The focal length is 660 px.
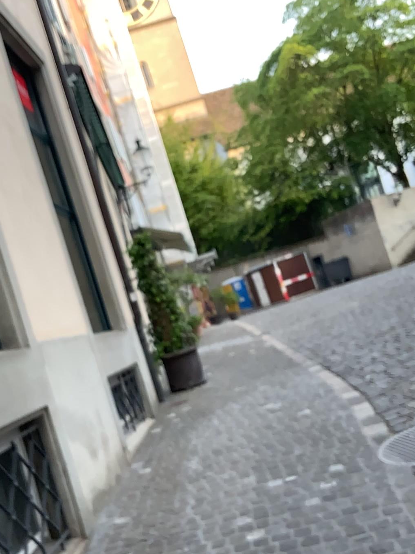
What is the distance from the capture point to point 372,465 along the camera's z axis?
390cm

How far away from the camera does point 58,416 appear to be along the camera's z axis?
13.8ft

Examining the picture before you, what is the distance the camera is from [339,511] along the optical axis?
3361 mm

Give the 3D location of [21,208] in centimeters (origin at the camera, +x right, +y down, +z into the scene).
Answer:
(-136, -50, 482)

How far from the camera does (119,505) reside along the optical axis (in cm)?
441

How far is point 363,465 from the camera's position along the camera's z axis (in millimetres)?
3933

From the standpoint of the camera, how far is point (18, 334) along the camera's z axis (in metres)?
4.07

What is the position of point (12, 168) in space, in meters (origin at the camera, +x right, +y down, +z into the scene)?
(-1.45, -0.80, 4.91)

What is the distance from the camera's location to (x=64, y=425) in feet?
14.3

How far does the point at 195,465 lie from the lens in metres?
4.79

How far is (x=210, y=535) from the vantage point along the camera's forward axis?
3.51m
